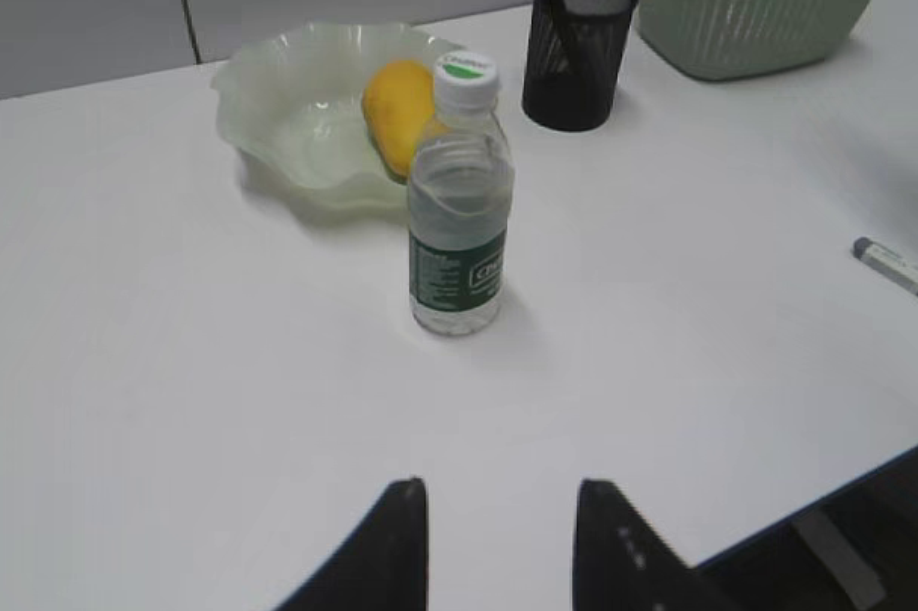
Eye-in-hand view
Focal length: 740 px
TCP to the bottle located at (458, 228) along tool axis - 28.7 centimetres
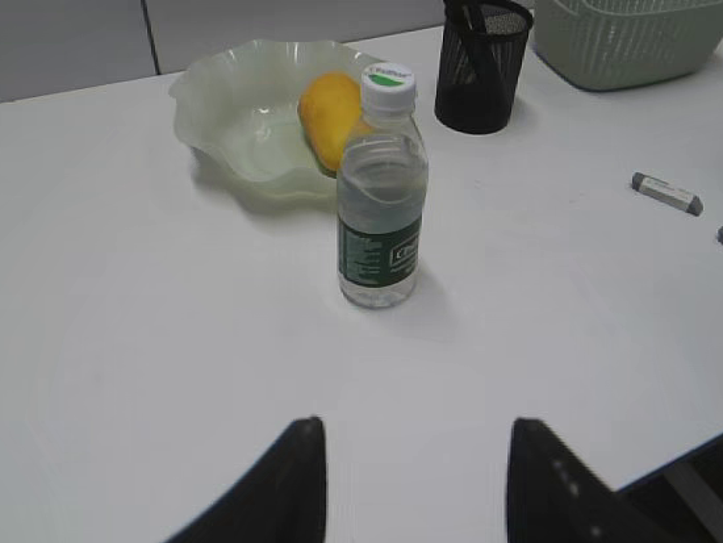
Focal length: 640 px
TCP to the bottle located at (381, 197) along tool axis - 28.7 centimetres
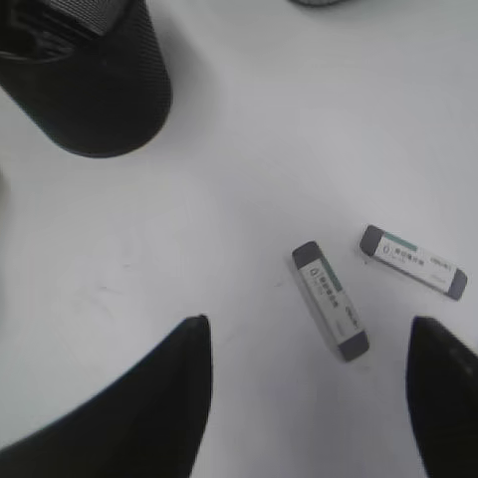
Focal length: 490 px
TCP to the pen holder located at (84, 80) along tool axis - 11.8 centimetres
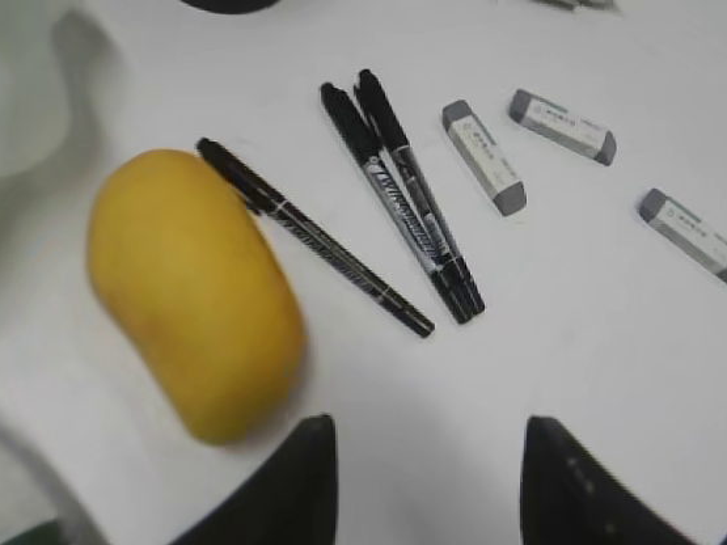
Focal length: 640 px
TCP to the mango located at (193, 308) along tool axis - 10.9 centimetres
